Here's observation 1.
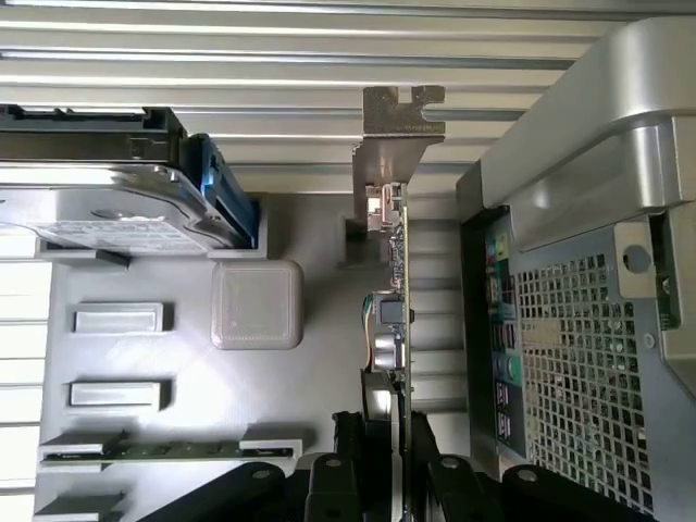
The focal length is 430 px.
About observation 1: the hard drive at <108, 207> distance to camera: 15.6cm
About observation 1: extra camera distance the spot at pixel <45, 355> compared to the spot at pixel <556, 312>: 7.2cm
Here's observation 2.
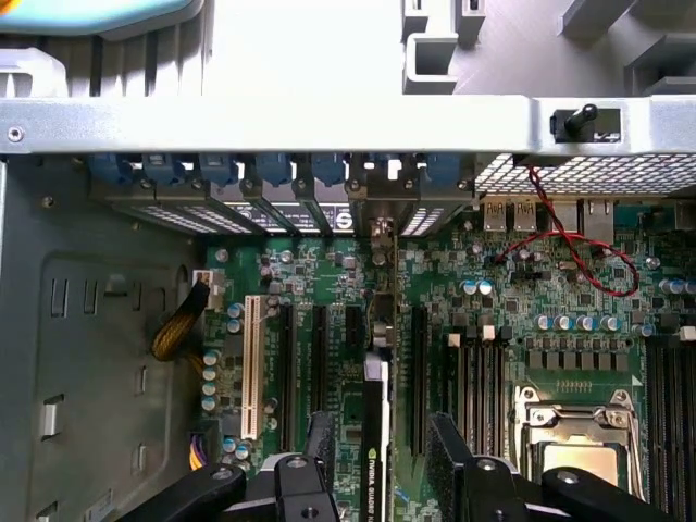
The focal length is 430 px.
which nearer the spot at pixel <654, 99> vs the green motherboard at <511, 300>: The spot at pixel <654, 99>
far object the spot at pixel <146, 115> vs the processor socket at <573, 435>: The processor socket at <573, 435>
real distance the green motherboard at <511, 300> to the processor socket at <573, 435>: 8.8cm
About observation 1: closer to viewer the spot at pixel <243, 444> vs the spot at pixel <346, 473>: The spot at pixel <346, 473>
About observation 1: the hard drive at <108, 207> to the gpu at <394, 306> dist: 11.0cm
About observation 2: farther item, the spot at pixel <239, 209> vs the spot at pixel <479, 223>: The spot at pixel <479, 223>
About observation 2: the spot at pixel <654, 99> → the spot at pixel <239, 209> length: 15.6cm
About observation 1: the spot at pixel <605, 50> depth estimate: 13.4cm
